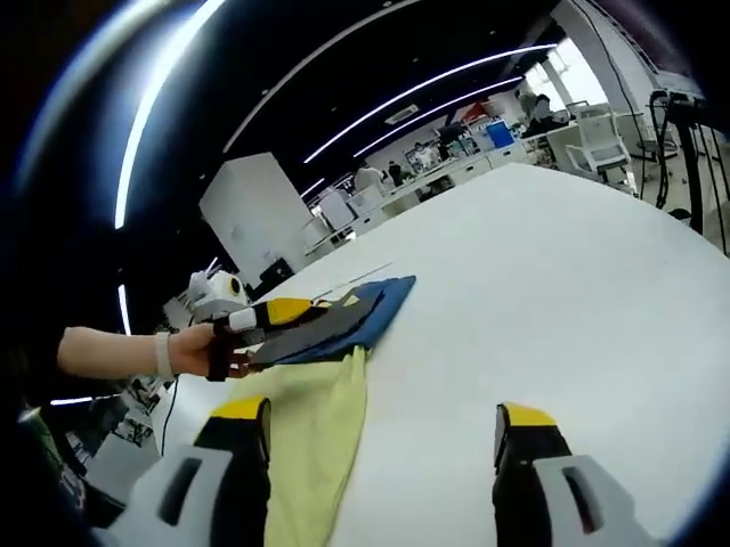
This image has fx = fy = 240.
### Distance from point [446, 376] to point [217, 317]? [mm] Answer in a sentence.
In the real scene, point [217, 317] and point [446, 376] are separated by 246 mm, point to point.

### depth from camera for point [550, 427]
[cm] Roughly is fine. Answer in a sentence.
The camera sees point [550, 427] at a depth of 7 cm.

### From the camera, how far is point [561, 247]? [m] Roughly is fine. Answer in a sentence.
In camera coordinates, point [561, 247] has a depth of 0.20 m.

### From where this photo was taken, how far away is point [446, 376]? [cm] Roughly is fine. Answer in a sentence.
From the lens, point [446, 376] is about 17 cm away.

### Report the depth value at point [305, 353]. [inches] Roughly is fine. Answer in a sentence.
The range from the camera to point [305, 353] is 13 in.

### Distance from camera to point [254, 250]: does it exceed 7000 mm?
No.

